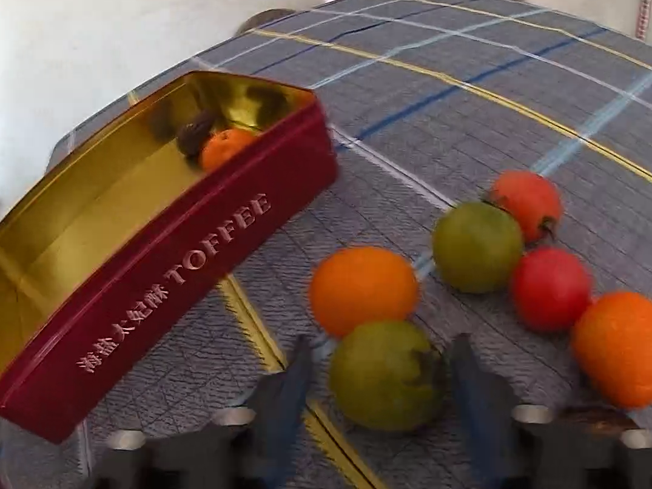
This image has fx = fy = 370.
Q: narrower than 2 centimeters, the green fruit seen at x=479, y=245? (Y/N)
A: N
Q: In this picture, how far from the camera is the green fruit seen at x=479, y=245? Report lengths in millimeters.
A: Roughly 130 millimeters from the viewpoint.
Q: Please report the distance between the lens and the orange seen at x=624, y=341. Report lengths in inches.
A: Its depth is about 3.6 inches.
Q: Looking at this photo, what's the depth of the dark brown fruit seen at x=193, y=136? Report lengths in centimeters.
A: The dark brown fruit seen at x=193, y=136 sits about 23.9 centimeters away.
